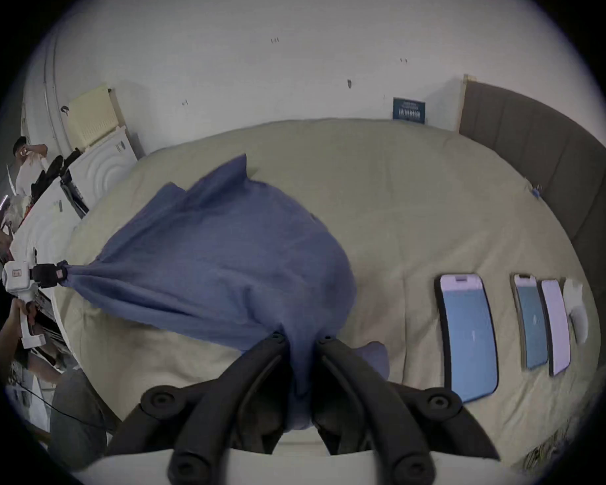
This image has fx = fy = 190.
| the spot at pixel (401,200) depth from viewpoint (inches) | 10.8 |
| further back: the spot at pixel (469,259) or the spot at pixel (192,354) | spot at pixel (469,259) |
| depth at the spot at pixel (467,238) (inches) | 8.2 |
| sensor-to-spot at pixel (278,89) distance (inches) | 29.3 |
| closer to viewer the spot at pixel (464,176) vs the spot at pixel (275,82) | spot at pixel (464,176) |
